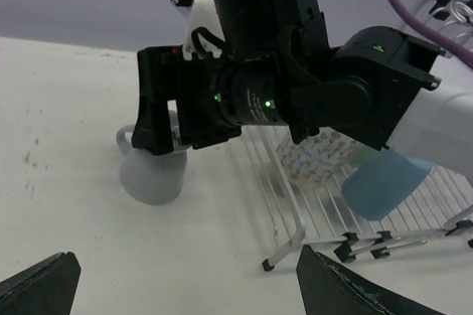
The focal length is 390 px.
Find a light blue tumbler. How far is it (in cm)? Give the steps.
Location: (385, 181)
Opposite edges: (369, 162), (404, 200)
Size in pixels = sqrt((404 - 369)^2 + (200 - 162)^2) = 52 px
Real size ≈ 6.8 cm
Depth = focal length * real size / size in pixels = 390 * 6.8 / 52 = 51.0 cm
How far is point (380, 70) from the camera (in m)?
0.249
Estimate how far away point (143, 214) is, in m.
0.499
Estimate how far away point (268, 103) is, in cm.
30.8
